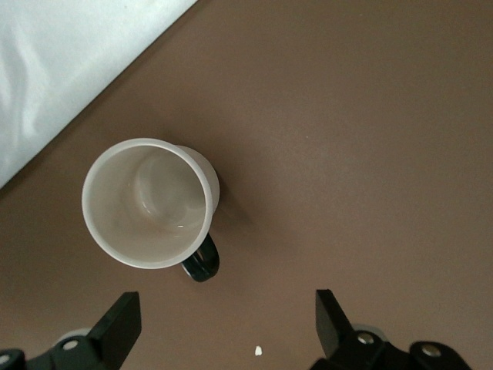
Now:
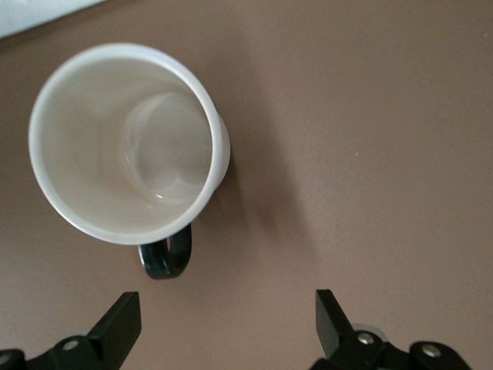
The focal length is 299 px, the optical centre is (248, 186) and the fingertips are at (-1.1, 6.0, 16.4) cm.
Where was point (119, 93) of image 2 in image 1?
[124, 169]
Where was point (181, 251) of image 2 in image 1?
[211, 256]
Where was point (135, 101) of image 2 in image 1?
[136, 167]
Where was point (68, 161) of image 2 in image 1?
[112, 227]
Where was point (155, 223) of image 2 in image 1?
[184, 245]
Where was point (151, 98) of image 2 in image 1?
[145, 161]
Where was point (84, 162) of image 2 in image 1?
[121, 223]
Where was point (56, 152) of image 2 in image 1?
[103, 224]
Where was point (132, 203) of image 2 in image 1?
[164, 238]
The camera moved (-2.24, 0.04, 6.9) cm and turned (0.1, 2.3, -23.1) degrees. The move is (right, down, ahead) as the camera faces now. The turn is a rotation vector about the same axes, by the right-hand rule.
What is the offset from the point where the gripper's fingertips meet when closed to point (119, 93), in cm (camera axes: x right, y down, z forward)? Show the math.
In image 1: (124, 169)
Lens distortion: small
Without the rotation = (124, 169) rotated by (-0.1, -2.3, 23.1) degrees = (127, 119)
Parallax in y = 119 - 93 = 26 px
Pixels from centre = 119 - 186 = -67 px
Depth = (focal length * move down - pixels from centre * move ahead) / parallax = (299 * 0.04 - (-67) * 6.9) / 26 = (11.96 - (-462.3)) / 26 = 474.26 / 26 = 18.2 cm
Right of the camera = (x - centre x) * depth / focal length = (119 - 248) * 18.2 / 299 = -7.9 cm
Down from the camera = (y - centre y) * depth / focal length = (93 - 186) * 18.2 / 299 = -5.7 cm
From the fingertips = (right, down, depth) - fingertips = (-7.9, -5.7, 18.2) - (-1.1, 6.0, 16.4) = (-6.8, -11.7, 1.8) cm
Is that point where the fingertips would close? no
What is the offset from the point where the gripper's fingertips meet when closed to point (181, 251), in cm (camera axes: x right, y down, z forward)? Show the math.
In image 1: (211, 256)
Lens distortion: small
Without the rotation = (211, 256) rotated by (-0.1, -2.3, 23.1) degrees = (174, 234)
Parallax in y = 234 - 251 = -17 px
Pixels from centre = 234 - 186 = 48 px
Depth = (focal length * move down - pixels from centre * move ahead) / parallax = (299 * 0.04 - 48 * 6.9) / (-17) = (11.96 - 331.2) / (-17) = -319.24 / (-17) = 18.8 cm
Right of the camera = (x - centre x) * depth / focal length = (181 - 248) * 18.8 / 299 = -4.2 cm
Down from the camera = (y - centre y) * depth / focal length = (251 - 186) * 18.8 / 299 = 4.1 cm
From the fingertips = (right, down, depth) - fingertips = (-4.2, 4.1, 18.8) - (-1.1, 6.0, 16.4) = (-3.1, -1.9, 2.4) cm
Is that point where the fingertips would close? no
